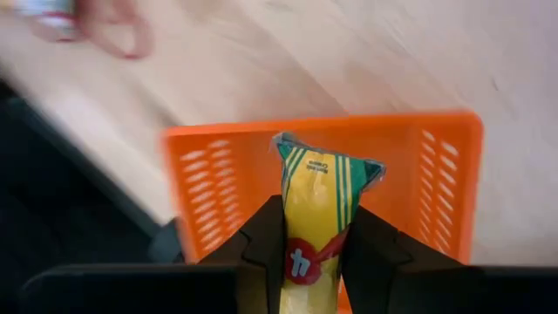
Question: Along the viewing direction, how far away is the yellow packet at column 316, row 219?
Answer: Estimated at 7.6 centimeters.

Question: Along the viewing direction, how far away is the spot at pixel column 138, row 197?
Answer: Estimated at 25.5 centimeters.

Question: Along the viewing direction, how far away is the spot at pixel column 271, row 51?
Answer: Estimated at 17.5 centimeters.

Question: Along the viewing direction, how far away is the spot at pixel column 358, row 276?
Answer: Estimated at 7.5 centimeters.

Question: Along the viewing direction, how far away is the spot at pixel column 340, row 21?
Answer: Estimated at 15.8 centimeters.

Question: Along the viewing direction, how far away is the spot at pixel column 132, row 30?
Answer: Estimated at 19.8 centimeters.

